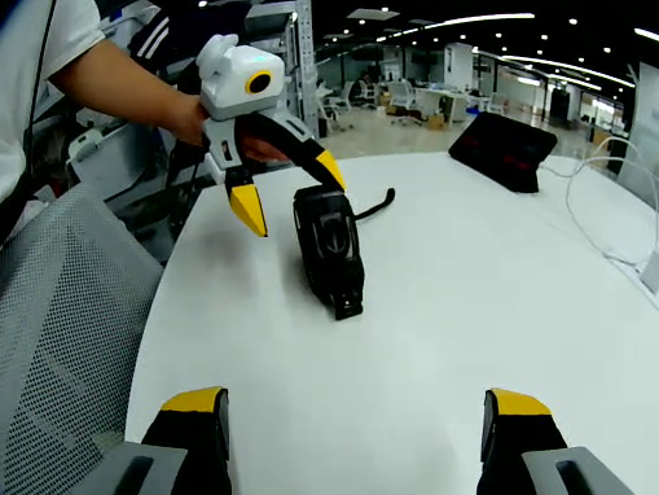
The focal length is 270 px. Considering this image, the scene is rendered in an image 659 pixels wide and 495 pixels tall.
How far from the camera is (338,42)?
461.1 cm

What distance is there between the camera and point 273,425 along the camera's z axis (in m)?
0.149

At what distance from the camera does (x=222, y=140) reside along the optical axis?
0.778ft

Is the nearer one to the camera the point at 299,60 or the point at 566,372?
the point at 566,372

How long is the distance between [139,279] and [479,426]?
1.189 ft

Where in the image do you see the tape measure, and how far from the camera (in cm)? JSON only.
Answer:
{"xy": [330, 244], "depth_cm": 20.8}

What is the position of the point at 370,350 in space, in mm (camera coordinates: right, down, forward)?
(30, 77, 193)

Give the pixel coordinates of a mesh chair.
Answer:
[44,315]

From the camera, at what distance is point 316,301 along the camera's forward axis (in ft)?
0.788

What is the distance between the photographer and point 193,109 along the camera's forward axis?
0.245m

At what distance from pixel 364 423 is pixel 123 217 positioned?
1759 mm

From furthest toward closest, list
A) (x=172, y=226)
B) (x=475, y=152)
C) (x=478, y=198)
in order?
(x=172, y=226) → (x=475, y=152) → (x=478, y=198)

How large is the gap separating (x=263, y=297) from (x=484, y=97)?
5300 millimetres

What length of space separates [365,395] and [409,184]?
0.351 metres

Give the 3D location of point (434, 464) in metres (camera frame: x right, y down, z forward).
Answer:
(0.058, 0.129, 0.116)

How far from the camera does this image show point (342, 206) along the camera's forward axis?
214 millimetres

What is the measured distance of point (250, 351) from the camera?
200 millimetres

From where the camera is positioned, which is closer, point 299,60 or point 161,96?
point 161,96

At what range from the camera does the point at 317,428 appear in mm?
146
